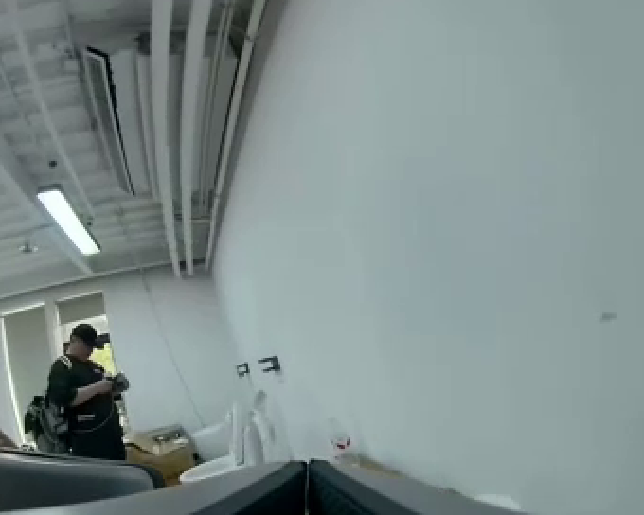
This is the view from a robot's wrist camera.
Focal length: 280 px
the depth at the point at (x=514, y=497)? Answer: The distance from the camera to the point at (x=514, y=497) is 390 mm.
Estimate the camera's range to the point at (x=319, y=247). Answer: Seen from the camera, the point at (x=319, y=247) lies at a depth of 1063 mm.
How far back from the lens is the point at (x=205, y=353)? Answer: Relative to the camera, the point at (x=205, y=353) sits at a depth of 3297 mm.
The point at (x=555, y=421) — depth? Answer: The point at (x=555, y=421) is at a depth of 354 mm.
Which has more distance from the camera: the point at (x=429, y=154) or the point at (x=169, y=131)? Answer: Of the point at (x=169, y=131) and the point at (x=429, y=154), the more distant from the viewpoint is the point at (x=169, y=131).
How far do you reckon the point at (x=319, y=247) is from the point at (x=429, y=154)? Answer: From the point at (x=319, y=247) to the point at (x=429, y=154) it is 558 mm.
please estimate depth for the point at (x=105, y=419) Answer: The range from the camera to the point at (x=105, y=419) is 1443 mm.
